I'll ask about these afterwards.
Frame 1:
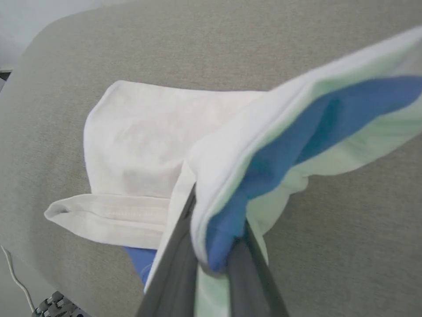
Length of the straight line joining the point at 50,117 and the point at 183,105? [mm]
255 mm
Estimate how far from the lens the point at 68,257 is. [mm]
253 mm
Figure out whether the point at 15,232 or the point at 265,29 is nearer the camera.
The point at 265,29
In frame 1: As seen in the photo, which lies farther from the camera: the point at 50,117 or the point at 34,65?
The point at 34,65
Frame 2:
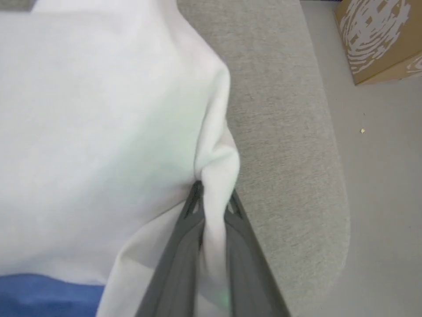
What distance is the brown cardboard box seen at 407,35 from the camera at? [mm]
453 mm
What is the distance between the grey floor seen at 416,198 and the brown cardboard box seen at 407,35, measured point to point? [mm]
468 mm
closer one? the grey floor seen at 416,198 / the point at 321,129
The point at 321,129
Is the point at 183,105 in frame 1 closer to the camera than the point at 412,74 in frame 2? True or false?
True
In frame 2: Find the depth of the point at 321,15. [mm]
639 mm
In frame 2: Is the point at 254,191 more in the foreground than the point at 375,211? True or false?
True
